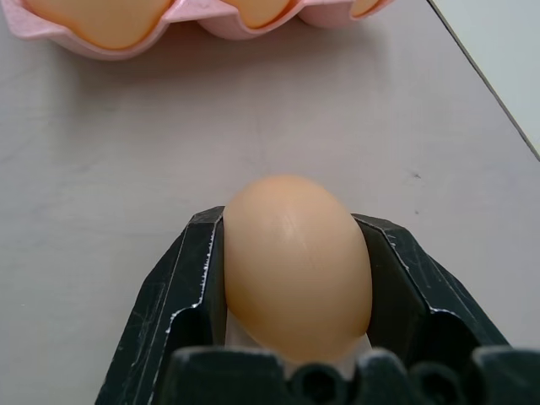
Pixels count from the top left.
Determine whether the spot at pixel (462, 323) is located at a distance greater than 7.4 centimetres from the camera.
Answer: No
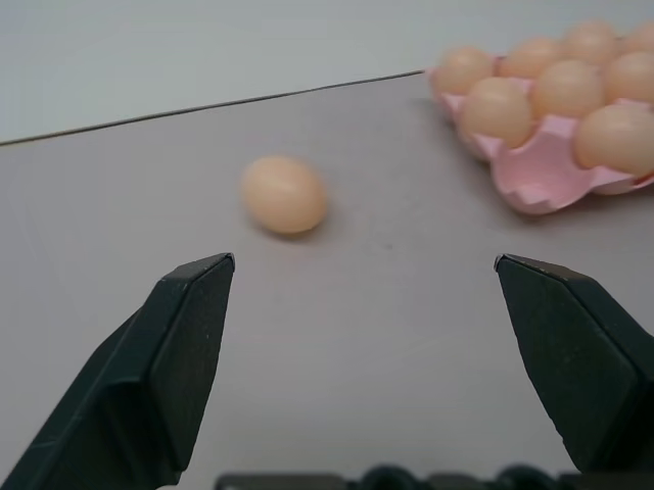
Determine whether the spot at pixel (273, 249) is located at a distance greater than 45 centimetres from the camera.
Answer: No
